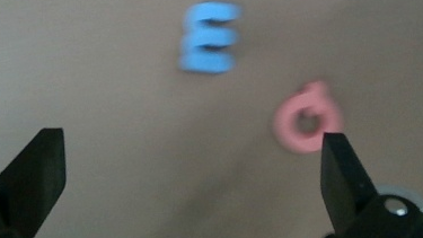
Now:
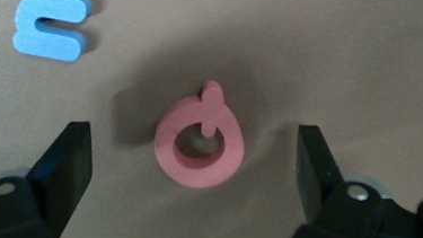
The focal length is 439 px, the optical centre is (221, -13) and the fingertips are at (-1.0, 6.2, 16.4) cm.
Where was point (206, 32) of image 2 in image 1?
[307, 48]
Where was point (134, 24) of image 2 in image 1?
[260, 45]
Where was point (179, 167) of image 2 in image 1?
[294, 138]
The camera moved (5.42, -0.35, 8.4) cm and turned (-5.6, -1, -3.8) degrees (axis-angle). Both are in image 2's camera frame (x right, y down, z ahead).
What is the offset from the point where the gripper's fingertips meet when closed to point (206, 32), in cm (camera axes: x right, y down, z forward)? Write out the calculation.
Match in image 1: (307, 48)
Lens distortion: small
Without the rotation = (307, 48) rotated by (5.6, 1, 3.8) degrees = (311, 11)
Shift in x = 311 - 206 = 105 px
Pixels from centre = 311 - 221 = 90 px
Depth = (focal length × move right - pixels from centre × move ahead) / shift = (439 × 5.42 - 90 × 8.4) / 105 = (2379.38 - 756) / 105 = 1623.38 / 105 = 15.5 cm
Right of the camera = (x - centre x) × depth / focal length = (206 - 221) × 15.5 / 439 = -0.5 cm
Down from the camera = (y - centre y) × depth / focal length = (32 - (-13)) × 15.5 / 439 = 1.6 cm
Offset = (right, down, depth) - fingertips = (-0.5, 1.6, 15.5) - (-1.0, 6.2, 16.4) = (0.5, -4.6, -0.9) cm
Would closing now pinch that exact spot? no
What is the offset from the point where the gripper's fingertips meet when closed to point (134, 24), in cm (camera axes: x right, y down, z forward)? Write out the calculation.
Match in image 1: (260, 45)
Lens distortion: small
Without the rotation = (260, 45) rotated by (5.6, 1, 3.8) degrees = (265, 5)
Shift in x = 265 - 134 = 131 px
Pixels from centre = 265 - 221 = 44 px
Depth = (focal length × move right - pixels from centre × move ahead) / shift = (439 × 5.42 - 44 × 8.4) / 131 = (2379.38 - 369.6) / 131 = 2009.78 / 131 = 15.3 cm
Right of the camera = (x - centre x) × depth / focal length = (134 - 221) × 15.3 / 439 = -3.0 cm
Down from the camera = (y - centre y) × depth / focal length = (24 - (-13)) × 15.3 / 439 = 1.3 cm
Offset = (right, down, depth) - fingertips = (-3.0, 1.3, 15.3) - (-1.0, 6.2, 16.4) = (-2.0, -4.9, -1.1) cm
Would closing now pinch that exact spot? no
